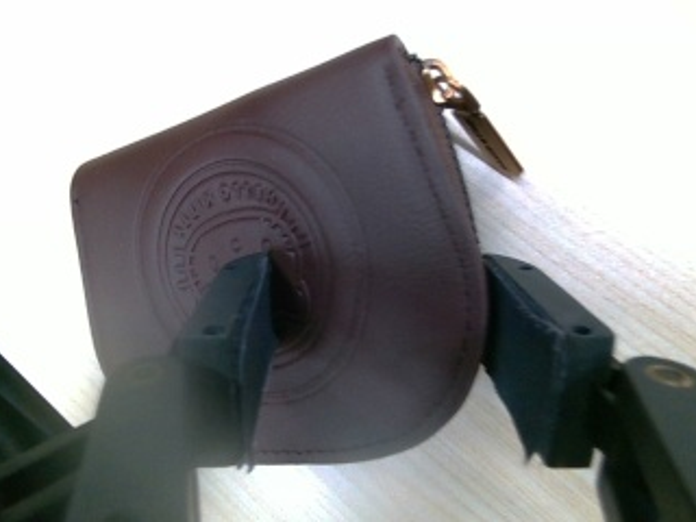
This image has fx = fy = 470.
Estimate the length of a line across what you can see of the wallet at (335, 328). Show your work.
Real size ≈ 8.9 cm
Edges: (240, 99), (387, 453)
Apparent size = √((387 - 240)² + (453 - 99)²) = 383 px
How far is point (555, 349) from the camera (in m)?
0.069
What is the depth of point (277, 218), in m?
0.095
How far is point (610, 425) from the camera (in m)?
0.068
